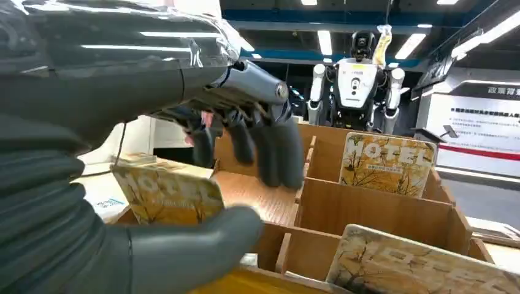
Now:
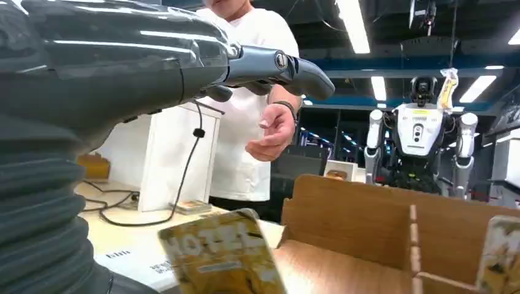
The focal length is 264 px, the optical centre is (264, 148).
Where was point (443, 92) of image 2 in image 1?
[378, 47]
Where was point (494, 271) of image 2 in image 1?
[348, 169]
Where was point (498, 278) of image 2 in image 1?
[351, 174]
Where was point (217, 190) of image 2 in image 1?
[162, 143]
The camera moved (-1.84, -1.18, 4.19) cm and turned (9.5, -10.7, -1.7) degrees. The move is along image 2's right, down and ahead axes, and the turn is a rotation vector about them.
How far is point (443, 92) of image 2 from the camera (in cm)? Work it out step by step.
In image 1: (378, 47)
Lens distortion: small
With the camera's turn undone = (378, 47) rotated by (-9.5, 10.7, 1.7) degrees = (437, 91)
Parallax in x = 437 - 443 = -6 px, too small to triangulate
Estimated depth ≈ 176.0 cm
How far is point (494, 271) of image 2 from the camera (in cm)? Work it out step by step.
In image 1: (348, 169)
Lens distortion: small
With the camera's turn undone = (348, 169) rotated by (-9.5, 10.7, 1.7) degrees = (409, 222)
Parallax in x = 409 - 494 = -85 px
Pixels from centre = 409 - 264 = 145 px
Depth = (focal length · move right - pixels from centre · move ahead) / parallax = (264 · (-1.84) - 145 · 4.19) / (-85) = (-485.76 - 607.55) / (-85) = -1093.31 / (-85) = 12.9 cm
